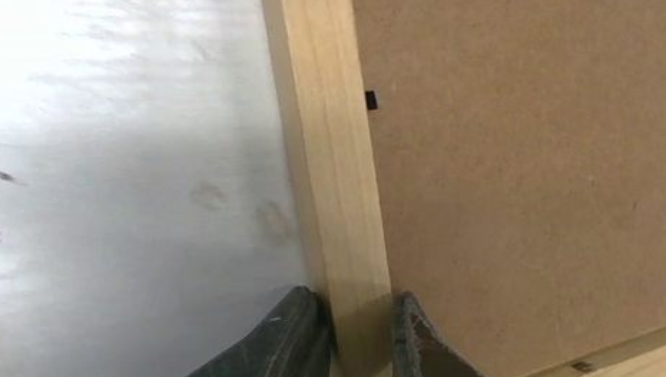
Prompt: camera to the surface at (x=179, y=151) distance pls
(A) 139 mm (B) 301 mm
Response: (A) 139 mm

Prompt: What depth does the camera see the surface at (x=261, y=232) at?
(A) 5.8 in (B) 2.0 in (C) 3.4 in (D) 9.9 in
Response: (A) 5.8 in

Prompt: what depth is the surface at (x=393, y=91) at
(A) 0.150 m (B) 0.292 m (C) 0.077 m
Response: (A) 0.150 m

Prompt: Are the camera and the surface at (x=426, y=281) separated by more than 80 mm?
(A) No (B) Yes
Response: (B) Yes

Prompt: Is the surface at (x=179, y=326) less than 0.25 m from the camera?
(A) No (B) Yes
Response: (B) Yes

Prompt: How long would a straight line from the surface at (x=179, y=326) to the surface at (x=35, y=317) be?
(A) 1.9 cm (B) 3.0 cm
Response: (B) 3.0 cm

